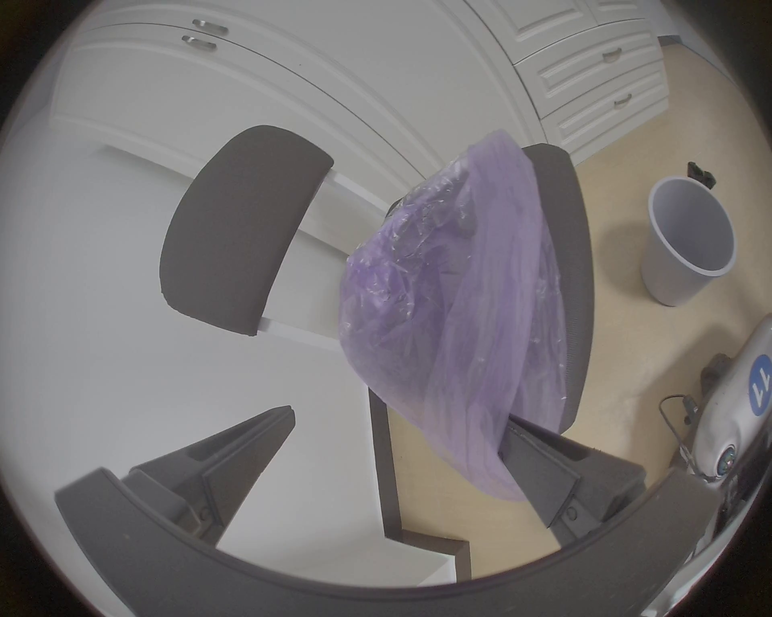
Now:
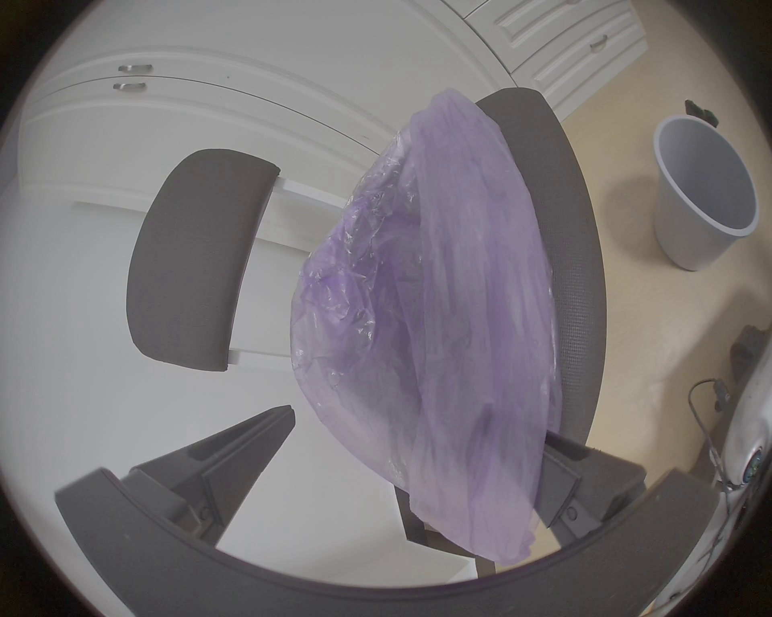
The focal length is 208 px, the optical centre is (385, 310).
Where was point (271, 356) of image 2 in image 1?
[299, 330]
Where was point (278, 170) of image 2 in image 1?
[332, 161]
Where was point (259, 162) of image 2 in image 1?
[318, 151]
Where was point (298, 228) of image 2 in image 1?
[325, 220]
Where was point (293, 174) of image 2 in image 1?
[335, 169]
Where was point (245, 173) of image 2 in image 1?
[305, 158]
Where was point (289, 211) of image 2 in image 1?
[321, 203]
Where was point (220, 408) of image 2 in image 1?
[219, 381]
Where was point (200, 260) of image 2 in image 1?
[253, 226]
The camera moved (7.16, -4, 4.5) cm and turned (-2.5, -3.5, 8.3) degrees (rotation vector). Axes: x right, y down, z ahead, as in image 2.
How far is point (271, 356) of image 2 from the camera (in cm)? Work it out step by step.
Same point in image 1: (299, 330)
Lens distortion: too large to triangulate
Estimated depth ≈ 33.9 cm
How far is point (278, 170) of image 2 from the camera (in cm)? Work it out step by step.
Same point in image 1: (332, 161)
Lens distortion: too large to triangulate
Estimated depth ≈ 33.1 cm
